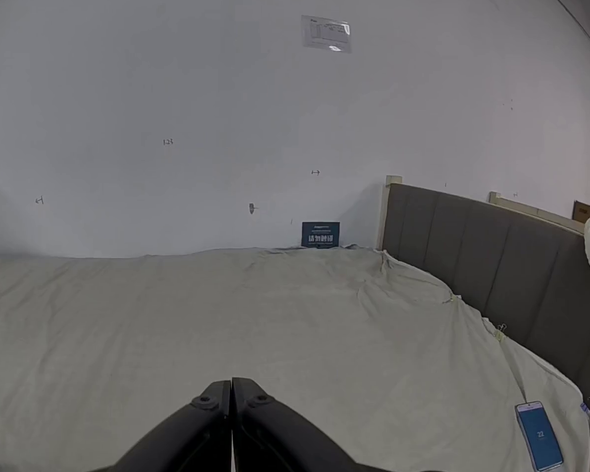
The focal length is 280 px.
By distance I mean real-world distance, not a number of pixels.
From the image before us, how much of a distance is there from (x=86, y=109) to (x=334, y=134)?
1.058 metres

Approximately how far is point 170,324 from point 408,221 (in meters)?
0.892

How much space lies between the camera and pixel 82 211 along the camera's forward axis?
965 millimetres

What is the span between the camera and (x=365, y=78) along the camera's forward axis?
3.760ft

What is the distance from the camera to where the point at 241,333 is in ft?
1.882

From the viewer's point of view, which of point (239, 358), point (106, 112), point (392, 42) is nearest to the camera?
point (239, 358)

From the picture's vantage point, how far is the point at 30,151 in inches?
32.51

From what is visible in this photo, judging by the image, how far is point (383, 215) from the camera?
1.239 meters

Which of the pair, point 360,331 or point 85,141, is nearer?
point 360,331

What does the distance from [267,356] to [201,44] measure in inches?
45.10

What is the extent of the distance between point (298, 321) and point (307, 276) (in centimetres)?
27.1

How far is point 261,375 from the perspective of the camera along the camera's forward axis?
17.87 inches

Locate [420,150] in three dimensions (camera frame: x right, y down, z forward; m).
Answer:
(0.635, -0.423, 1.295)

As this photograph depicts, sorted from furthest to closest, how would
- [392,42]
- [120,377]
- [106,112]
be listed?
[392,42]
[106,112]
[120,377]

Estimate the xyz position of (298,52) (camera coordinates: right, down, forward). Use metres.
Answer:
(0.051, -0.779, 1.049)

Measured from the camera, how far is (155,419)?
0.323 m

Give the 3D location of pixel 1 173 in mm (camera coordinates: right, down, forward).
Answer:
(-1339, -345, 792)

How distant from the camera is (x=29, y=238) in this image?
35.70 inches

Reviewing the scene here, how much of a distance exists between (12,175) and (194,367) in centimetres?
128.0

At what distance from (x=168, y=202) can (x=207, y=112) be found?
0.403 meters

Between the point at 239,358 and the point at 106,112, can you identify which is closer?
the point at 239,358

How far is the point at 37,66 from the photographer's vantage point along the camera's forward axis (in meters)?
0.733

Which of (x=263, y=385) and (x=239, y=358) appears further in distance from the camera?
(x=239, y=358)
